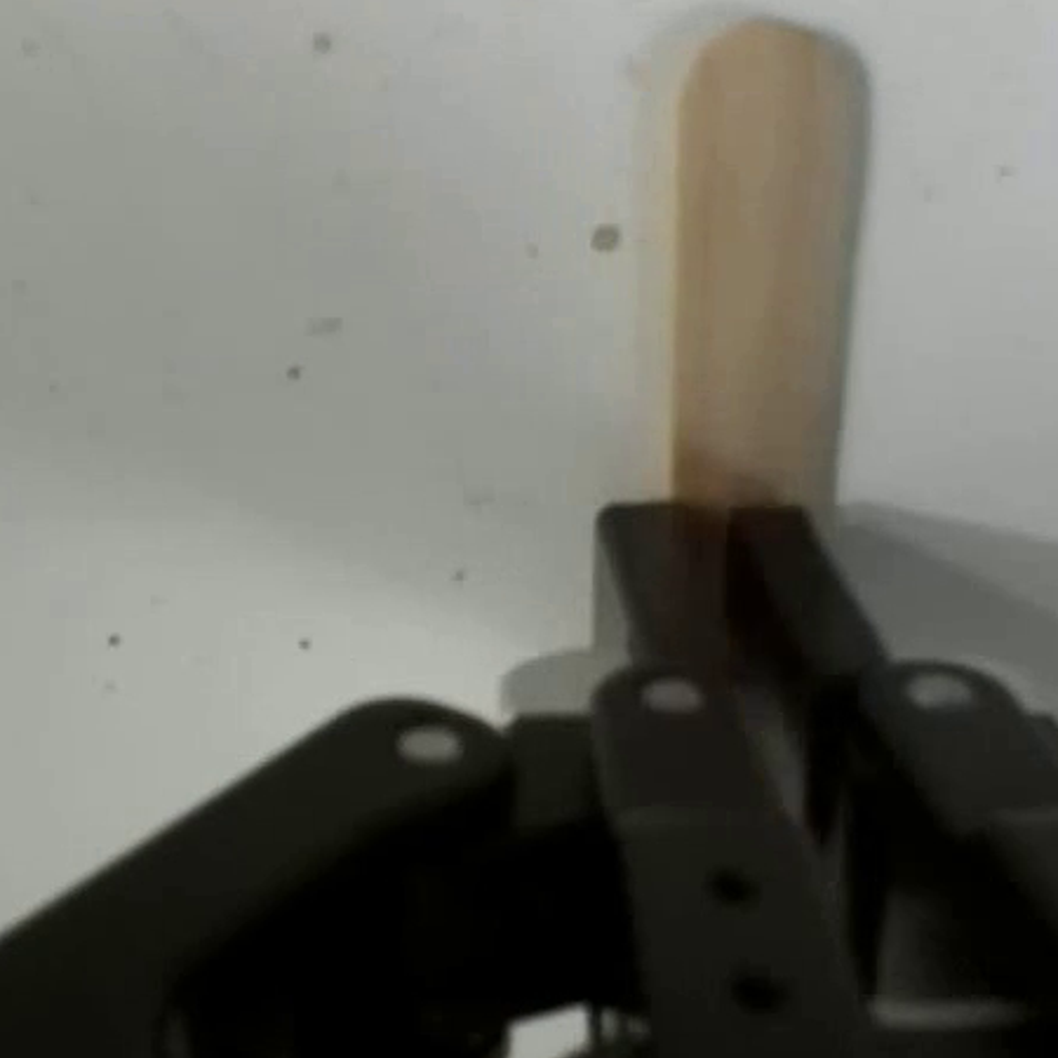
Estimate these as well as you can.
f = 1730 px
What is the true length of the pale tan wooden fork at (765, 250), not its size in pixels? Judging from the image, the pale tan wooden fork at (765, 250) is about 1.8 inches long.
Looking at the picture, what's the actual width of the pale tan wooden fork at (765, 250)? Side to side, the width of the pale tan wooden fork at (765, 250) is about 0.7 inches.
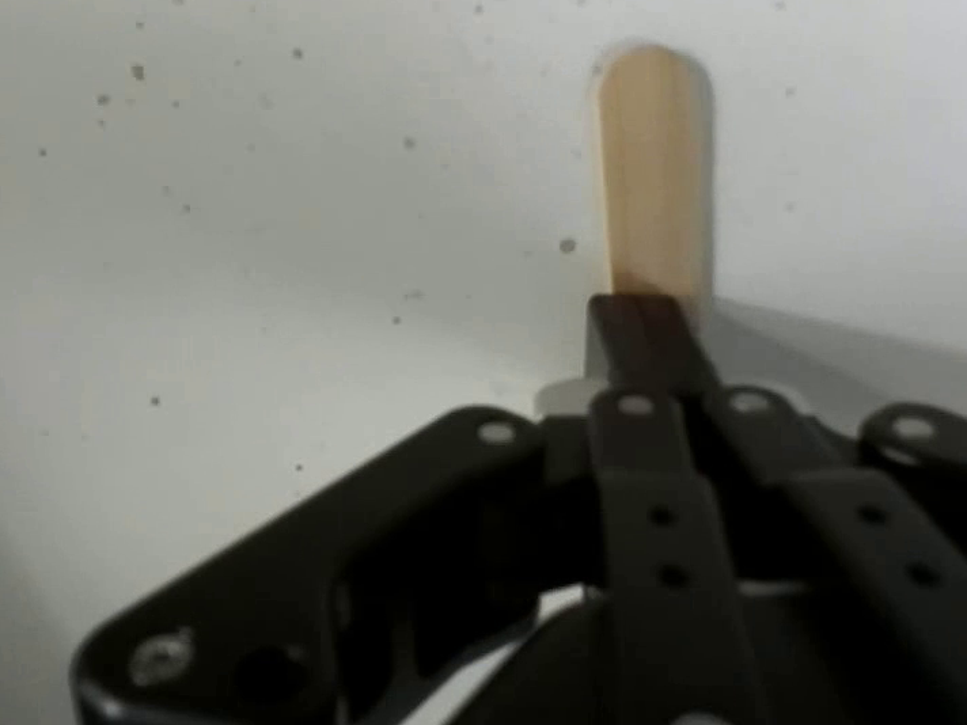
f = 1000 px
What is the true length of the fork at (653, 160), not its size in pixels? Judging from the image, the fork at (653, 160) is about 1.6 inches long.
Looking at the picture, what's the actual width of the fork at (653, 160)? Side to side, the width of the fork at (653, 160) is about 0.7 inches.
